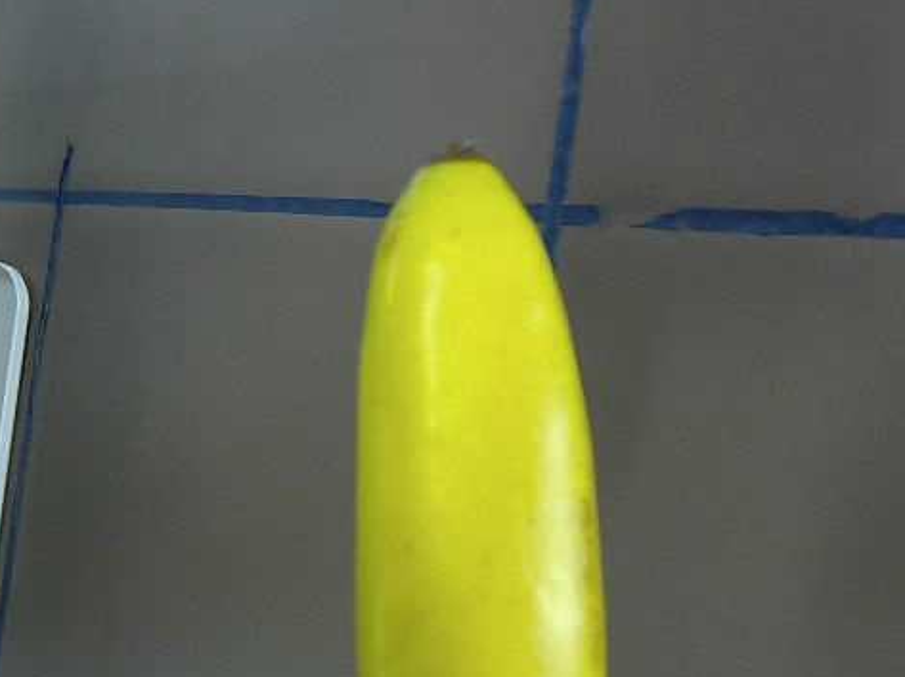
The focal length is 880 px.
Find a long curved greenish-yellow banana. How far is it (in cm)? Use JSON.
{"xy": [479, 528], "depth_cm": 12.3}
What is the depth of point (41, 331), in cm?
66.1
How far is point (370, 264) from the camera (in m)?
0.489
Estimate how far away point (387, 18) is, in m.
0.494
